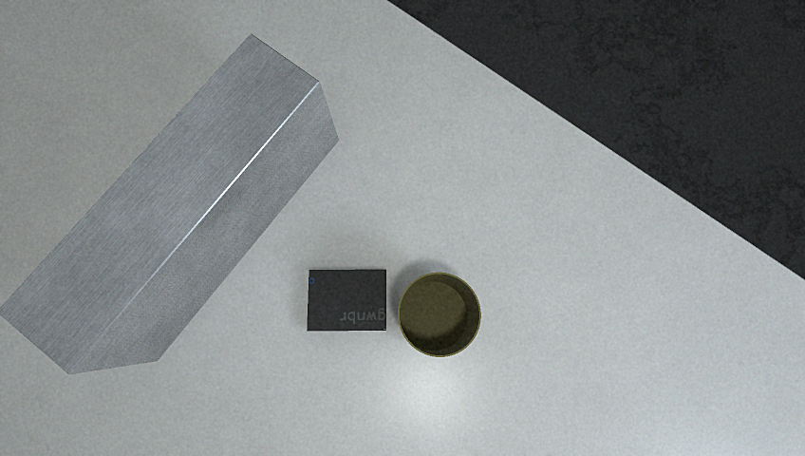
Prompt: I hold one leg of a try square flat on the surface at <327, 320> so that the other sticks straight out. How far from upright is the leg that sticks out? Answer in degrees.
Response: About 0°.

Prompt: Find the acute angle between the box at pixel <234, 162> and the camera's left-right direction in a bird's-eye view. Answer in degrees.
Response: About 53°.

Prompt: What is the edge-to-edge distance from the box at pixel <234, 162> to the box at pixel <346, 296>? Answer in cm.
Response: About 5.7 centimeters.

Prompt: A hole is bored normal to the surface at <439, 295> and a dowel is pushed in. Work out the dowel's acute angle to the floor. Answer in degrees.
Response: About 90°.

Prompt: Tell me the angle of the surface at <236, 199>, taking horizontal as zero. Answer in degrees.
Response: About 90°.

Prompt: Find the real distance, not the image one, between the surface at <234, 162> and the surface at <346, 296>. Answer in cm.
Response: About 14.5 centimeters.

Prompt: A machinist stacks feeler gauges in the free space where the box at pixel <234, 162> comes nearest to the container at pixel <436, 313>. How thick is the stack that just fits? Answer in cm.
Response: About 13.5 centimeters.

